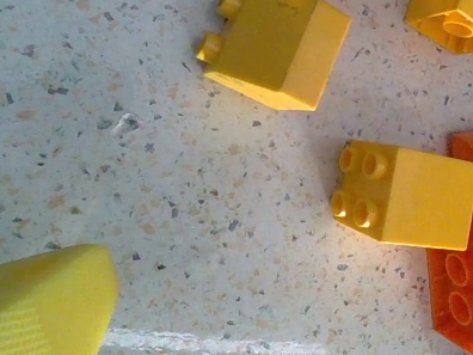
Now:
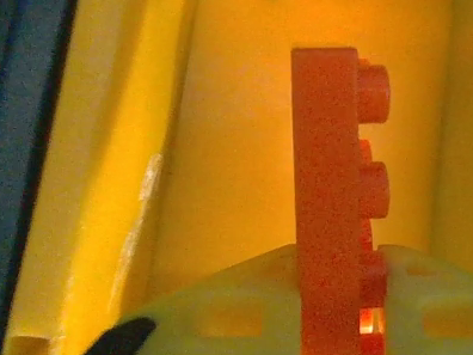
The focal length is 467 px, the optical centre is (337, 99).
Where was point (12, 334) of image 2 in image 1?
out of view
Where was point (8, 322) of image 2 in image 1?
out of view
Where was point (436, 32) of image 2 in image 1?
out of view
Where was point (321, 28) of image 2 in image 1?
out of view
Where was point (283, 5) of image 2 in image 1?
out of view
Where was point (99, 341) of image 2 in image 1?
on the gripper
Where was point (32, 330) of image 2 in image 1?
out of view
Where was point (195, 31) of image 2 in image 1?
out of view
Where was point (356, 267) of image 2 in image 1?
moved
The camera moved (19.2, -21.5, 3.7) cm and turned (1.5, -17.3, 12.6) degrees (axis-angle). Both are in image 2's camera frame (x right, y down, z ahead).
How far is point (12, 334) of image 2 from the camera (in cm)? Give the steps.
Same point in image 1: out of view, so can't triangulate
Estimated depth ≈ 8.2 cm
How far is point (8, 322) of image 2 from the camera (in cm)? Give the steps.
Same point in image 1: out of view, so can't triangulate
Estimated depth ≈ 8.3 cm
